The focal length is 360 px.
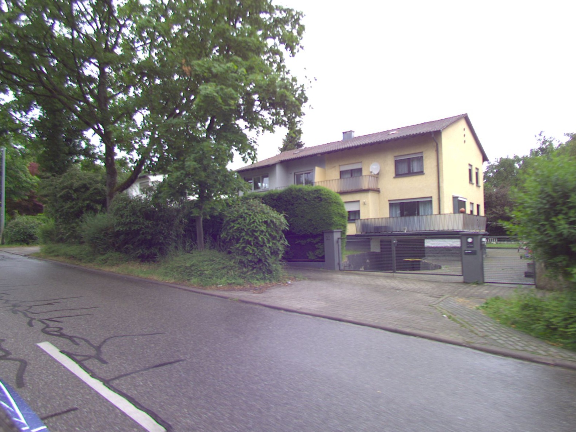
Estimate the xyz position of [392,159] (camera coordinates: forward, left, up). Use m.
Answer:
(24.21, -7.05, 3.67)

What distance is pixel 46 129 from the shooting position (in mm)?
18572

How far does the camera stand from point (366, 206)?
78.3 ft

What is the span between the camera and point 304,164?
29.1m

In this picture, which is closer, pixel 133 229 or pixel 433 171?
pixel 133 229

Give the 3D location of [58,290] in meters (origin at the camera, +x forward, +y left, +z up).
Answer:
(8.77, 5.41, -1.71)

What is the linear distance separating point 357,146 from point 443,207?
6895 mm

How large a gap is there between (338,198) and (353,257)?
2.09 metres

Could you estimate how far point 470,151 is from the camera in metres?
27.1

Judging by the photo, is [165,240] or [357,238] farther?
[165,240]

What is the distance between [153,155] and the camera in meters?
11.5

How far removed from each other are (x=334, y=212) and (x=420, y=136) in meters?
13.8

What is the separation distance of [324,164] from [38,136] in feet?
59.0

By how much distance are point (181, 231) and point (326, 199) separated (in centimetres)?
595

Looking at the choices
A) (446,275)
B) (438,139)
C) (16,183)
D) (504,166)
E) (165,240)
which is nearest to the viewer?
(446,275)

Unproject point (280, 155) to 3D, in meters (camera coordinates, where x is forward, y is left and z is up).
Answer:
(36.77, 0.74, 5.93)

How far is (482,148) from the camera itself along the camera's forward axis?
95.9ft

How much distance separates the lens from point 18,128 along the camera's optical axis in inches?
734

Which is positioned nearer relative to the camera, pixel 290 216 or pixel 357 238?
pixel 357 238

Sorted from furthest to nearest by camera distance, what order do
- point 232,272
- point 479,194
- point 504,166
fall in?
point 504,166
point 479,194
point 232,272

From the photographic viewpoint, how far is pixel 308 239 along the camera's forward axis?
1276 cm

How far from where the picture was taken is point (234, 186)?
10927 millimetres

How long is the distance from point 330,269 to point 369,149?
50.4 ft
